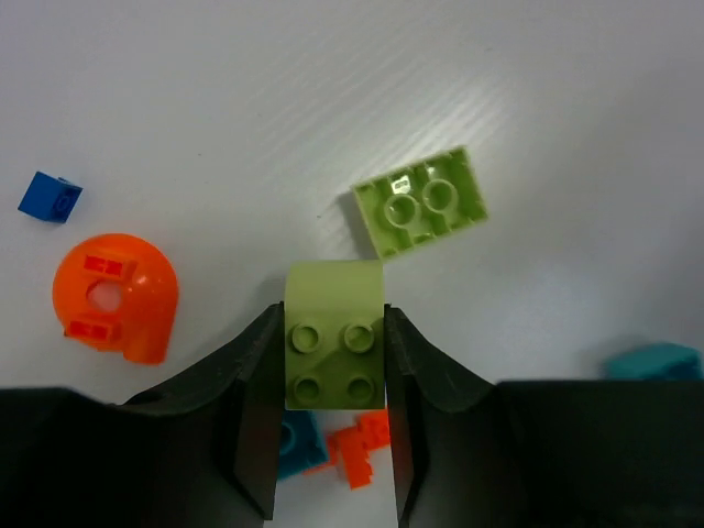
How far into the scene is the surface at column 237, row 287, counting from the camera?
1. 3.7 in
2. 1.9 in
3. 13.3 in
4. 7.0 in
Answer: 4.
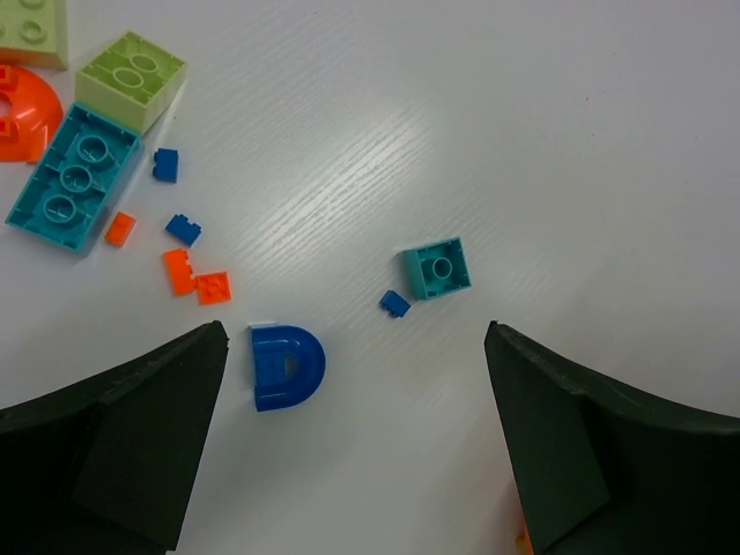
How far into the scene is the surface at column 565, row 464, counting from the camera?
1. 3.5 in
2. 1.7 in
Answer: 1.
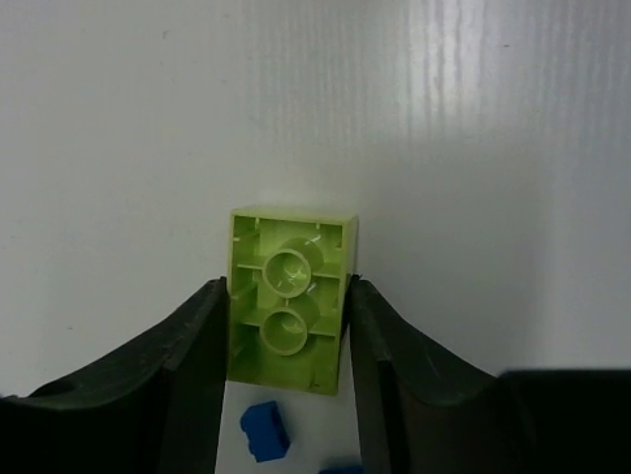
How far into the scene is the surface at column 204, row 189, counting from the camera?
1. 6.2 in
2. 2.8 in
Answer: 1.
